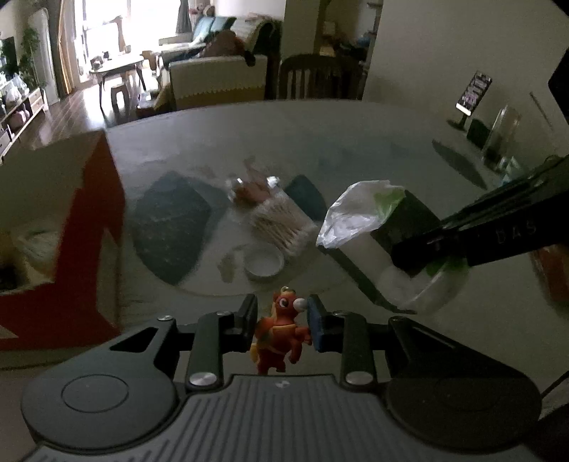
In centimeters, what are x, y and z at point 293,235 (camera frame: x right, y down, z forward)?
(1.2, -0.3, 27.2)

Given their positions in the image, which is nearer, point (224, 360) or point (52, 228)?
point (52, 228)

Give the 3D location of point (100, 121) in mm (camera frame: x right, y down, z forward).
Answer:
(-1913, -1242, 2147)

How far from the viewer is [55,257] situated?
12.7 centimetres

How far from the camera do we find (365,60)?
2822mm

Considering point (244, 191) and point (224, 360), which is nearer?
point (224, 360)

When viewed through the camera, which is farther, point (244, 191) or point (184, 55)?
point (184, 55)

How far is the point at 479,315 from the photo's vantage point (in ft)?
0.811

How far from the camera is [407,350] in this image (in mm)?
71

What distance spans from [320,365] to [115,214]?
0.271 m

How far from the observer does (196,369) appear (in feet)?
0.212

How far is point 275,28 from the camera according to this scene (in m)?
1.573

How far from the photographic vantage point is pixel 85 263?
0.560 ft

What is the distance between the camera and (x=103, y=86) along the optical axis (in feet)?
8.106

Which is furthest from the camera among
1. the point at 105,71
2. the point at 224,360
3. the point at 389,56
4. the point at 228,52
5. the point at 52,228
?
the point at 105,71

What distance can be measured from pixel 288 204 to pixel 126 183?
0.793 feet

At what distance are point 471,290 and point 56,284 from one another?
0.411 metres

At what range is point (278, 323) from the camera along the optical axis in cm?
14.1

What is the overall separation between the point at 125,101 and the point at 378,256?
347.9 centimetres

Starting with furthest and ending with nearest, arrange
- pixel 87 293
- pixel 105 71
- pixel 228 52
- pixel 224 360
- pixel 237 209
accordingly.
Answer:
1. pixel 105 71
2. pixel 228 52
3. pixel 237 209
4. pixel 224 360
5. pixel 87 293

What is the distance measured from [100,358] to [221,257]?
0.695 ft

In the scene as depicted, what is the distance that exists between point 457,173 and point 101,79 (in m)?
3.407

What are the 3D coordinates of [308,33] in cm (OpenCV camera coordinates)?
(21.7, -163.9, 166.9)
